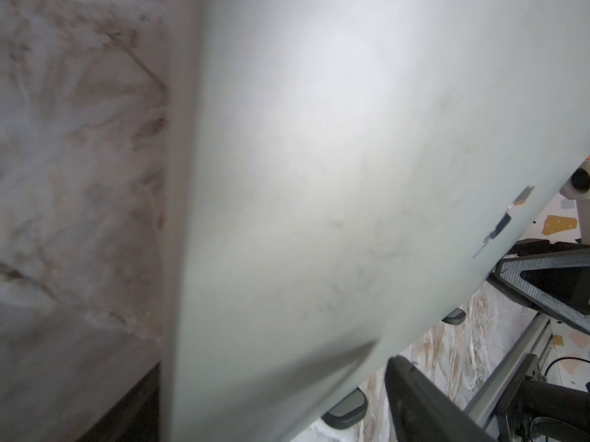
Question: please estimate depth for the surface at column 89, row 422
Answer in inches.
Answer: About 3.2 in.

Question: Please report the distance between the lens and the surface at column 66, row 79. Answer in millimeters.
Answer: About 95 mm.

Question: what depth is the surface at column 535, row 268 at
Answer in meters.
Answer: About 0.215 m.

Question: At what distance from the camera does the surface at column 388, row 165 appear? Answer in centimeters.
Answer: About 5.0 cm.

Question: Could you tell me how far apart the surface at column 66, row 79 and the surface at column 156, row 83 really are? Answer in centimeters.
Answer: About 3.3 cm.

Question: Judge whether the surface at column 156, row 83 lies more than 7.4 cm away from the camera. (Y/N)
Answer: Y.

